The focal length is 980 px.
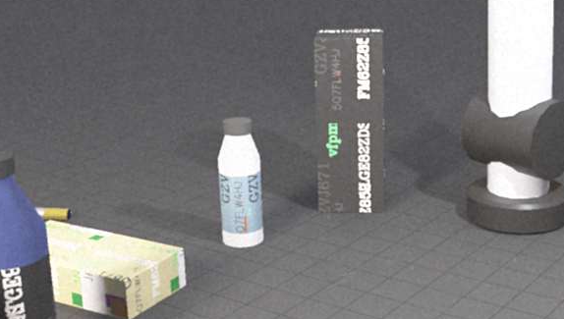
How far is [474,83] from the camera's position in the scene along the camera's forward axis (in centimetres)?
175.1

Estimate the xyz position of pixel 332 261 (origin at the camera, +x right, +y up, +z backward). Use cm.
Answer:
(5.2, -10.5, -100.8)

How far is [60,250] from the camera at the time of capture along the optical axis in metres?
0.961

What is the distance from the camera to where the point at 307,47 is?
2144 millimetres

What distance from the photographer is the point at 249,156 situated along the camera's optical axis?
1.032 m

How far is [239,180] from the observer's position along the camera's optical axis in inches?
40.67

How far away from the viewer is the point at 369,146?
1117 mm

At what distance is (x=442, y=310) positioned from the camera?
35.05 inches

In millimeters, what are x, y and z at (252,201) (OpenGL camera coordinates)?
(-32, -45, -1044)

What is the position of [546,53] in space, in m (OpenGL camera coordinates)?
(0.280, 0.112, -1.023)

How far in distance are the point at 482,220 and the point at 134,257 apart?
0.387m

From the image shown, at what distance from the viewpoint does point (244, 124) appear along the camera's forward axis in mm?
1025

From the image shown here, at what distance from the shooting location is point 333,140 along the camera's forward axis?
3.674 feet

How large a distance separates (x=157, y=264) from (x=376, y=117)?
1.064 feet
